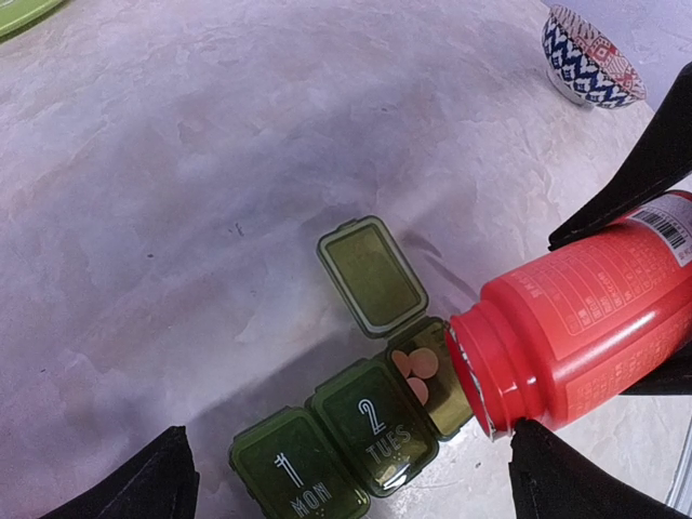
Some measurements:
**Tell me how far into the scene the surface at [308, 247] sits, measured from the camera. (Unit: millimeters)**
Close to 154 millimeters.

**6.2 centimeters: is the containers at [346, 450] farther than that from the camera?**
yes

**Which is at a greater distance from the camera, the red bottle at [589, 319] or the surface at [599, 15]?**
The surface at [599, 15] lies farther out.

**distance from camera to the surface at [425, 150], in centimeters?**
That's 20 centimeters.

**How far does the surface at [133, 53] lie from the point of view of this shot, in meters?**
Somewhere near 0.17 meters.

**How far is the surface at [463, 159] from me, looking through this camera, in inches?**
8 inches or so.

